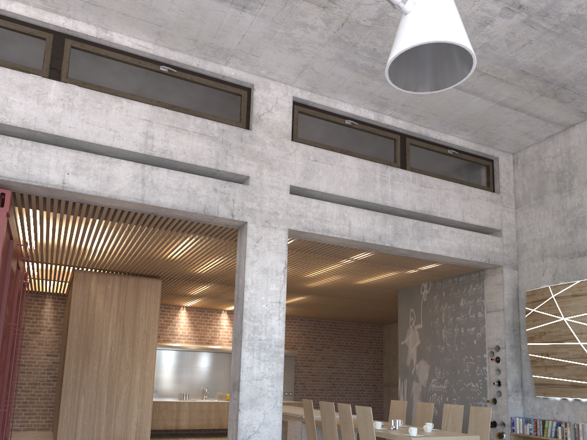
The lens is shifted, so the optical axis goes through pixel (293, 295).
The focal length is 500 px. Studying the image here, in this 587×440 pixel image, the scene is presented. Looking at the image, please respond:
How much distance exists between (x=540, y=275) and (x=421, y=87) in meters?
5.57

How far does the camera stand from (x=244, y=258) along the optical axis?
582cm

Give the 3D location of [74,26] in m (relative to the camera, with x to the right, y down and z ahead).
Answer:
(-2.29, -2.83, 5.27)

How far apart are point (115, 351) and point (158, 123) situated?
4.56 meters

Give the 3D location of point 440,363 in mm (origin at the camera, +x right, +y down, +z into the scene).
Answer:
(2514, 1160, 8596)

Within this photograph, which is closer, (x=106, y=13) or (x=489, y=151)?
(x=106, y=13)

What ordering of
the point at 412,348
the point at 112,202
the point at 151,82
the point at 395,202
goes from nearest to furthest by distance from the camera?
1. the point at 112,202
2. the point at 151,82
3. the point at 395,202
4. the point at 412,348

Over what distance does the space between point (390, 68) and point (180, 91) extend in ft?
12.8

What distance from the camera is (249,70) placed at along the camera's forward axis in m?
6.07

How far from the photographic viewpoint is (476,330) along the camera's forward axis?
313 inches

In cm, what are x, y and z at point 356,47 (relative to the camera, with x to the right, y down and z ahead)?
(70, -276, 559)

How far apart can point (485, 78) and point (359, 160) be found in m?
1.77

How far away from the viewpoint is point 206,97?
594 centimetres

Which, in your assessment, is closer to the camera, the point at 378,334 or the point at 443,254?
the point at 443,254

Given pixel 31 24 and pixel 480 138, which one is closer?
pixel 31 24

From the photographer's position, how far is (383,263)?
7.69 metres

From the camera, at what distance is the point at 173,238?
21.8ft

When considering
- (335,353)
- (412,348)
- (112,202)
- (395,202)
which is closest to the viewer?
(112,202)

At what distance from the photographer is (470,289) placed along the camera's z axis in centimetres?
815

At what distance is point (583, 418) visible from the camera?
657 centimetres

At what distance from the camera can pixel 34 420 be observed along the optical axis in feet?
37.7

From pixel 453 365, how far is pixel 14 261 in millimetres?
6635

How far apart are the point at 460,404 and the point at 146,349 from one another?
5.43 metres
